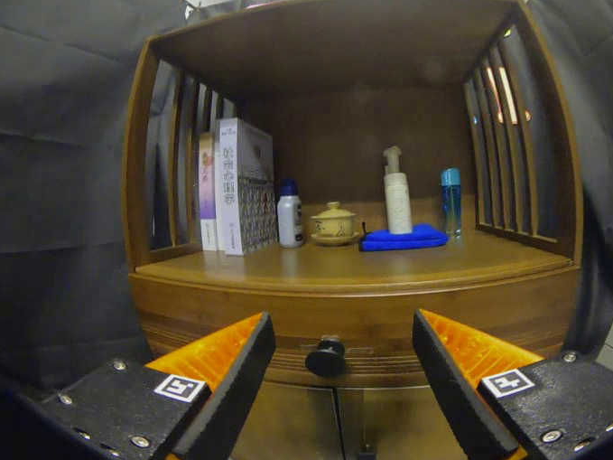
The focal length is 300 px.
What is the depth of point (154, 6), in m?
0.91
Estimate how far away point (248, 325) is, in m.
0.13
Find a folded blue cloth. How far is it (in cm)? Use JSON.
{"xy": [404, 239], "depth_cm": 44.1}
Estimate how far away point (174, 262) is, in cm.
36.8
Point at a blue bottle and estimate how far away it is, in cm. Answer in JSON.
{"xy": [451, 201], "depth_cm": 50.4}
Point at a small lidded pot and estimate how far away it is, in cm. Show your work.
Position in the image: (333, 223)
Edges: (310, 224), (360, 224)
Apparent span = 360 - 310 = 50 px
Physical span ≈ 8.9 cm
Depth = focal length × physical span / apparent span = 300 × 8.9 / 50 = 53.4 cm
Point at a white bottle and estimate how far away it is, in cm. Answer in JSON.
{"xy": [290, 215], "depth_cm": 49.8}
